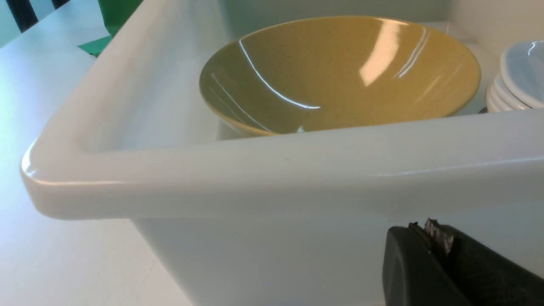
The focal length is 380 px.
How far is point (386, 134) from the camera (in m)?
0.134
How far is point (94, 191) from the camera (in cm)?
13.0
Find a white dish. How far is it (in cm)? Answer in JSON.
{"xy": [522, 58], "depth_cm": 26.8}
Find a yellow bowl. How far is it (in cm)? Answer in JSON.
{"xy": [327, 72], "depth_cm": 39.9}
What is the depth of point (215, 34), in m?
0.475
